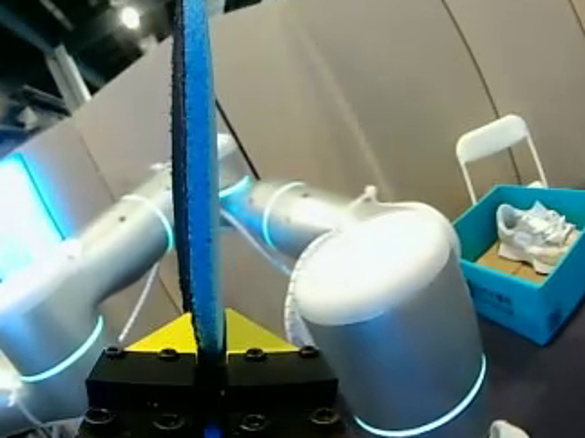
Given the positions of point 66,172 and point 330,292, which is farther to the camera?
point 66,172

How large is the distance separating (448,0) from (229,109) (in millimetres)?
1386

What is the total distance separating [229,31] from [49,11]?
433.0 cm

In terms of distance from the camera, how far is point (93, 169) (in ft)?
6.111

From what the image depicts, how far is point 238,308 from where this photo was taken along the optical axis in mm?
1945

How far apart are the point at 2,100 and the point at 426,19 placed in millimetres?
5627

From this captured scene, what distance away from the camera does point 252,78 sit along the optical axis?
1.722 meters

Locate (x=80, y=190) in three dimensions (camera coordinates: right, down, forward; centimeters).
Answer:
(-113.9, -13.3, 183.4)

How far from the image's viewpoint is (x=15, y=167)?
5.287ft

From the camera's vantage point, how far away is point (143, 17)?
486.9 cm

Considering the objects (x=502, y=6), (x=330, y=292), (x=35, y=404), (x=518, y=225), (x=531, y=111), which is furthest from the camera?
(x=531, y=111)

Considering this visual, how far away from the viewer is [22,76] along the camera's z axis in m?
4.366

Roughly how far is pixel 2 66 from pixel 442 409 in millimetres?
6304

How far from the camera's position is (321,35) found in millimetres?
1863

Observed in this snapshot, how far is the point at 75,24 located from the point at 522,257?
5.978 metres

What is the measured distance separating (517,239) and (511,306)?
0.722ft

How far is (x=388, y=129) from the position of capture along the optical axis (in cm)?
200.6

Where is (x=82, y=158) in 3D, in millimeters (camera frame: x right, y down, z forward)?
(-1136, -316, 1830)

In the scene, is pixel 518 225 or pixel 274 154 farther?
pixel 274 154

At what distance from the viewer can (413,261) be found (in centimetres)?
18.3

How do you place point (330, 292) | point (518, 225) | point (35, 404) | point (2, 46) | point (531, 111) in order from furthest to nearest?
point (2, 46) > point (531, 111) > point (518, 225) > point (35, 404) > point (330, 292)

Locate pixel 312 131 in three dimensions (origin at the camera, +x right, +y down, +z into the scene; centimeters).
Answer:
(10.7, -43.6, 188.4)
